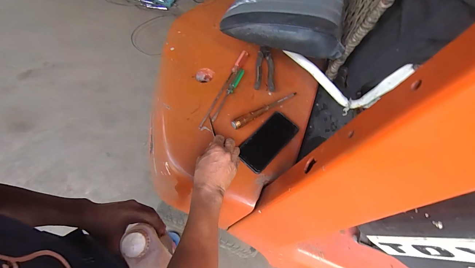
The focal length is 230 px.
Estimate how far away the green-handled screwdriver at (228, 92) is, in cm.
63.0
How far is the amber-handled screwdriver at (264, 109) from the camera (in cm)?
60.9
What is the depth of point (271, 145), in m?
0.58
